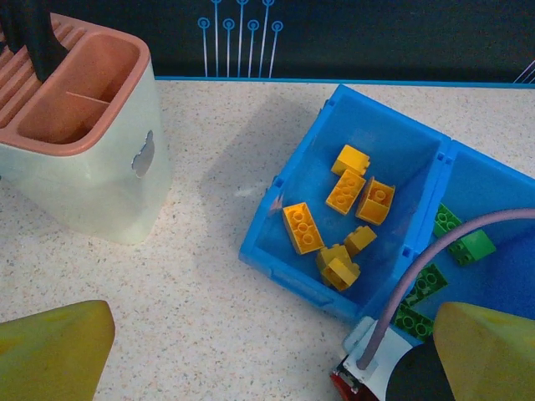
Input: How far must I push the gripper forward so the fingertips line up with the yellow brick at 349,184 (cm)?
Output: 34.7
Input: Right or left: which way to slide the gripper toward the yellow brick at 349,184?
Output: right
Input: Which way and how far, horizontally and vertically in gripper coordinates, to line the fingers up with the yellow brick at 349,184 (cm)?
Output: 10.6 right, then 11.3 down
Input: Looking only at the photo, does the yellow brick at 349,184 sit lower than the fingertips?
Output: no
